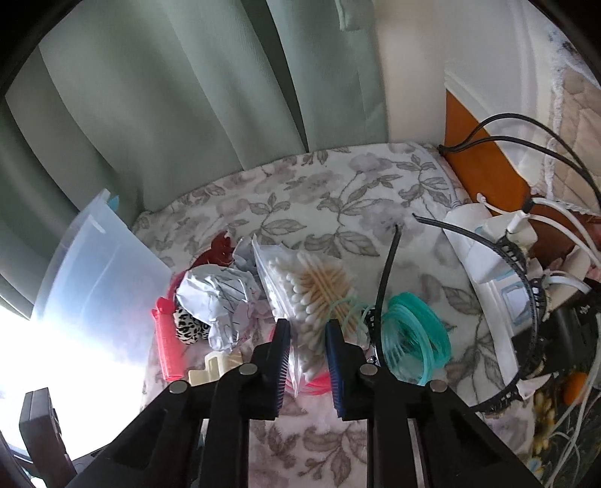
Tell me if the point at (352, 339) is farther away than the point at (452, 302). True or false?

False.

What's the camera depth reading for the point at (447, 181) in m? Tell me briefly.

The point at (447, 181) sits about 0.221 m away.

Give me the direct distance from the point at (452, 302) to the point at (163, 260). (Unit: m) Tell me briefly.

~0.399 m

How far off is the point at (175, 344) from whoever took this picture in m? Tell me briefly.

Around 0.227 m.

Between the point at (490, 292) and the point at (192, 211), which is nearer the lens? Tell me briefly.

Looks like the point at (490, 292).

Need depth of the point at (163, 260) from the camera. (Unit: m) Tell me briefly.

Approximately 0.331 m.

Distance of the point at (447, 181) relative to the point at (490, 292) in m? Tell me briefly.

roughly 0.145 m

